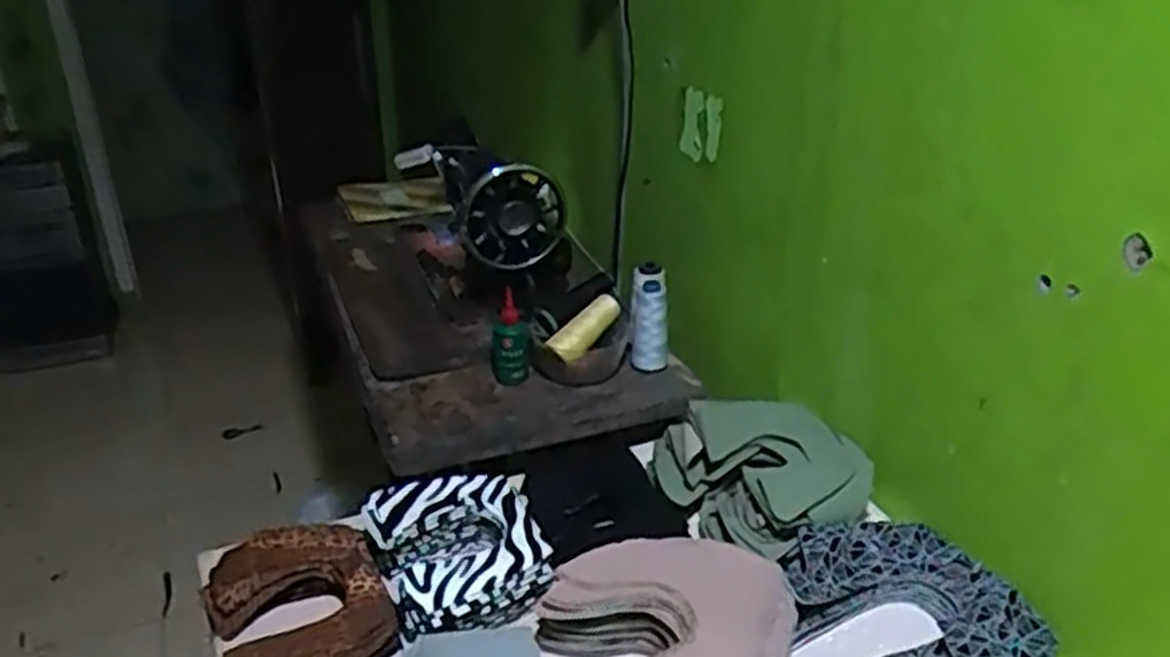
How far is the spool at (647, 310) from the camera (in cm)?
112.4
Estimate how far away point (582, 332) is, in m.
1.079
